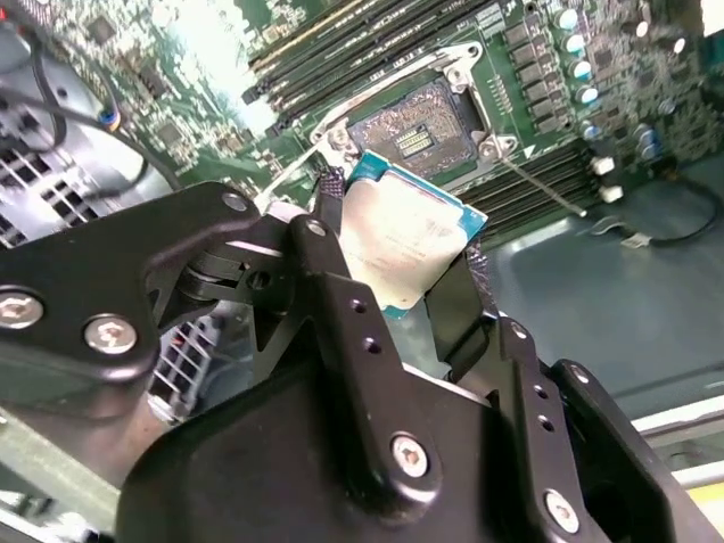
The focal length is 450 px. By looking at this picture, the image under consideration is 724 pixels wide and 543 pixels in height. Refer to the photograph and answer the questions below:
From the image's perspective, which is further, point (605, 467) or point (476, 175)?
point (476, 175)

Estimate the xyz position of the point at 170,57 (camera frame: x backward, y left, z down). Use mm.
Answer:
(-235, 101, -113)

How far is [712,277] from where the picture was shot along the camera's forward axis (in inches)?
8.15

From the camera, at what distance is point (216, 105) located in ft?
0.82

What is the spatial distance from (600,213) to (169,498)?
0.28m

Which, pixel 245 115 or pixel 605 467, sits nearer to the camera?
pixel 605 467

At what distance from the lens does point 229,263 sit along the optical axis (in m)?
0.10

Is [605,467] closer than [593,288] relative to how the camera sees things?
Yes

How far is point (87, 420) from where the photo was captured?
5.9cm

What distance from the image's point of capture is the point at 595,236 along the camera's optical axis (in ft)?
0.88

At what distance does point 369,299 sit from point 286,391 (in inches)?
1.04

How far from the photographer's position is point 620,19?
0.721ft

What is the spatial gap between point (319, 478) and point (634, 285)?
22.1 centimetres

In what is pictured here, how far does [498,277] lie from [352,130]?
0.411 feet

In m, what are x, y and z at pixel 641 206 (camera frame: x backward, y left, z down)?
(-0.260, -0.162, -0.038)

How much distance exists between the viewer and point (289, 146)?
26.2 cm

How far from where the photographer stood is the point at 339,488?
6.0 centimetres

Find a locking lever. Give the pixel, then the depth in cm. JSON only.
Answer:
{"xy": [544, 186], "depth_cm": 27.0}
